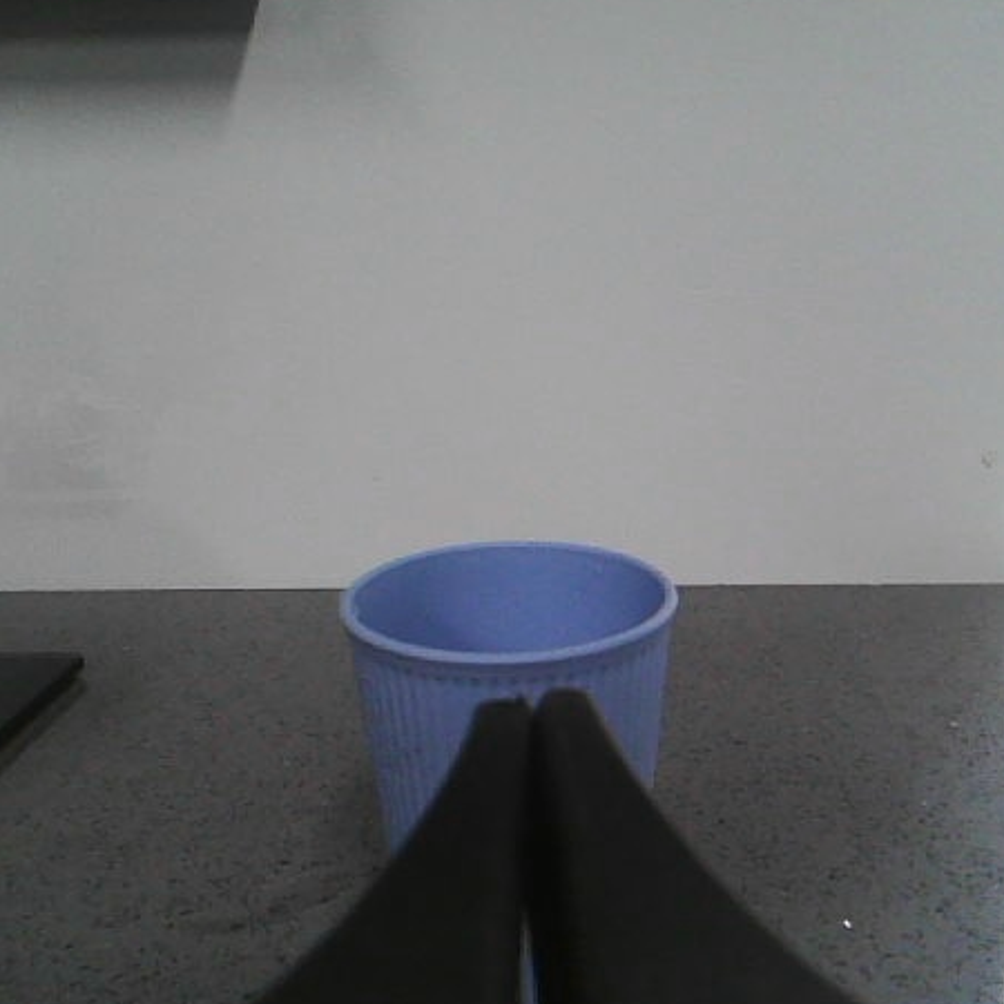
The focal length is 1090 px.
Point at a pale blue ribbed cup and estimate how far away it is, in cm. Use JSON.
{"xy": [460, 625], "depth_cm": 31.1}
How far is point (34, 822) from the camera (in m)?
0.376
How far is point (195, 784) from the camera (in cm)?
39.9
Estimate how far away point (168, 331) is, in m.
0.566
